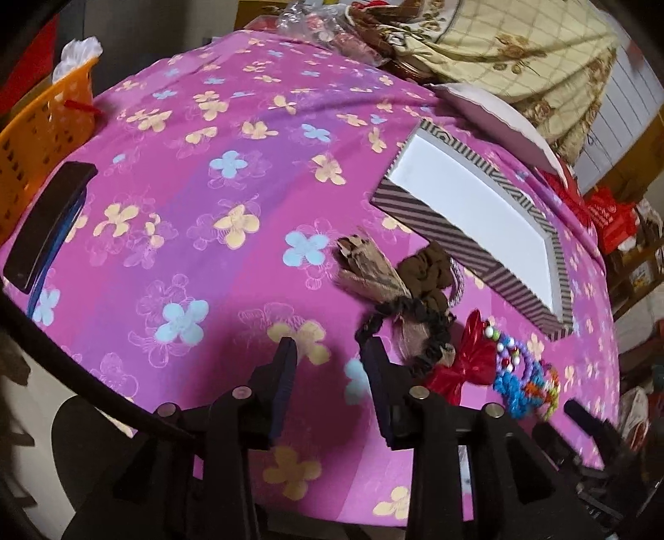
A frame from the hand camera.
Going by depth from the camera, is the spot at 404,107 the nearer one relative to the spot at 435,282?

No.

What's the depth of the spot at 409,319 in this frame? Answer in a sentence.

Looking through the camera, the spot at 409,319 is about 6.9 in away.

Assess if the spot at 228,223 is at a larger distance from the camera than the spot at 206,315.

Yes.

